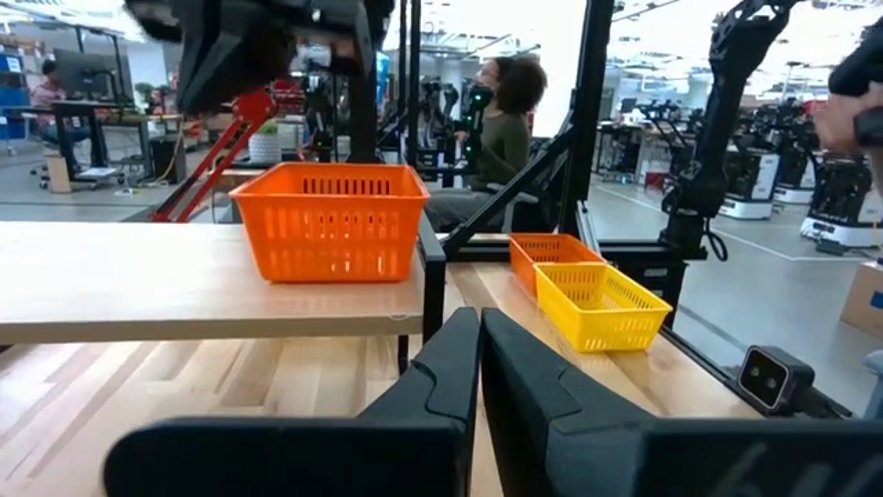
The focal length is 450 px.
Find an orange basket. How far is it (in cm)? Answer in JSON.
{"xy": [329, 213], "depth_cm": 26.0}
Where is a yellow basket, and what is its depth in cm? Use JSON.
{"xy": [609, 297], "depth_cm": 61.6}
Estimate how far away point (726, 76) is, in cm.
71.4
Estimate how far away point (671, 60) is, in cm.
422.2
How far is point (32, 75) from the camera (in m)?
4.103
